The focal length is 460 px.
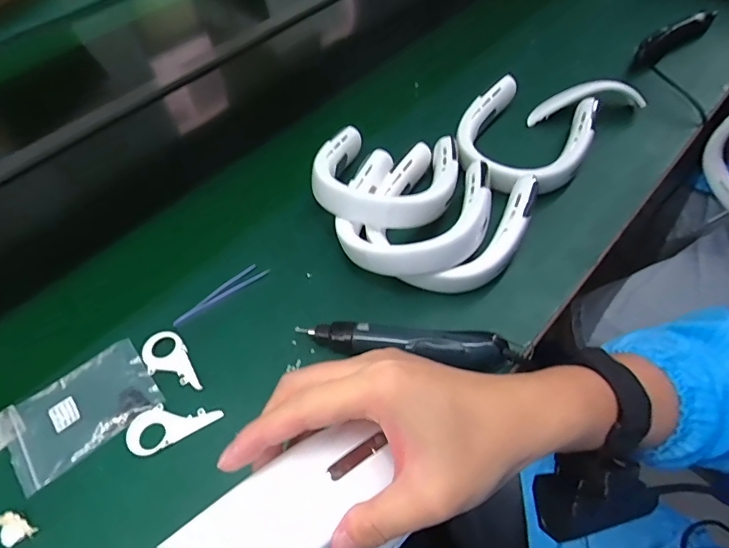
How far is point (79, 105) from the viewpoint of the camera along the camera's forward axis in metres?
1.41

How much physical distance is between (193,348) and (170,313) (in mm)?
61

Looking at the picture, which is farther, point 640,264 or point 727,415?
point 640,264

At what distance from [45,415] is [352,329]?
0.35 m

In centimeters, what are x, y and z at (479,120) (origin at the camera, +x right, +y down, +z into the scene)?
(17.8, -23.6, 70.8)

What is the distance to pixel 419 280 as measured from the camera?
552 millimetres

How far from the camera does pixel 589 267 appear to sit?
1.946ft

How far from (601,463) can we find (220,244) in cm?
50.3

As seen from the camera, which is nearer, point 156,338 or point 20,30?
point 156,338

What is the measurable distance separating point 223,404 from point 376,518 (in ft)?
1.08

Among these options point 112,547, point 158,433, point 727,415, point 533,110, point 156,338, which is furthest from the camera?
point 533,110

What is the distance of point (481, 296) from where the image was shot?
0.58m

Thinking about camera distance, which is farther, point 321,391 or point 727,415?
point 727,415

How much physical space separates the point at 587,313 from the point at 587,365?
26.24 inches

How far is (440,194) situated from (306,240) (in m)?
0.18

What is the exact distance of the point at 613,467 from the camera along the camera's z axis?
26.4 cm

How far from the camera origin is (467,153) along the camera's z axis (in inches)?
26.00

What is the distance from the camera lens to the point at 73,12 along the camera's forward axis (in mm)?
1220

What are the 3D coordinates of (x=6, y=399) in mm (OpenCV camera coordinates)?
(-405, 142, 520)

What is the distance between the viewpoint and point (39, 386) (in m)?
0.53

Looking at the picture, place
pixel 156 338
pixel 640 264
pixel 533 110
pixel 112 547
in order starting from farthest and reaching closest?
pixel 640 264, pixel 533 110, pixel 156 338, pixel 112 547

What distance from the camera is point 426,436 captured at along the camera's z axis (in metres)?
0.21

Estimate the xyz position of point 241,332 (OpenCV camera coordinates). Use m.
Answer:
(-0.149, 0.072, 0.559)
